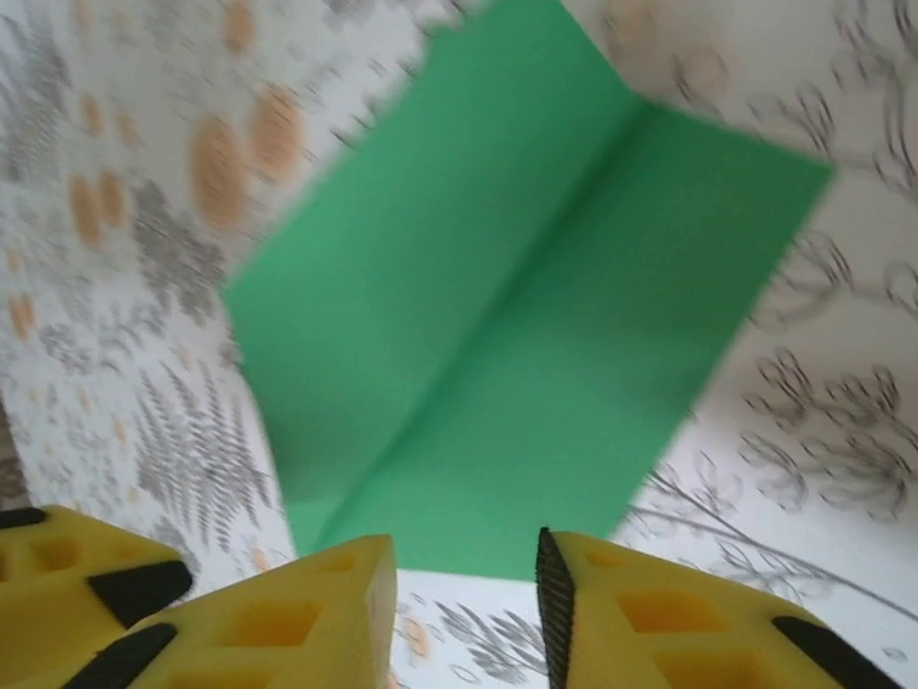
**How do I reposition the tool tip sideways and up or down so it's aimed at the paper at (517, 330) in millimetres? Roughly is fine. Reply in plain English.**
Move the gripper 12 millimeters right and 18 millimeters up.

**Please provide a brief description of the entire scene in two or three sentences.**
A green, four-sided sheet with a crease running along it lies on a pale surface printed with plant designs. Yellow gripper fingers with black parts extend into view from the bottom of the image. The image is somewhat blurred.

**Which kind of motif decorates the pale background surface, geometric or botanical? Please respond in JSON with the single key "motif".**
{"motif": "botanical"}

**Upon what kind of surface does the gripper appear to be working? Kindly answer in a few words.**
A white, patterned fabric-like surface.

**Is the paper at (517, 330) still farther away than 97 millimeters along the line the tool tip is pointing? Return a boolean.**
False

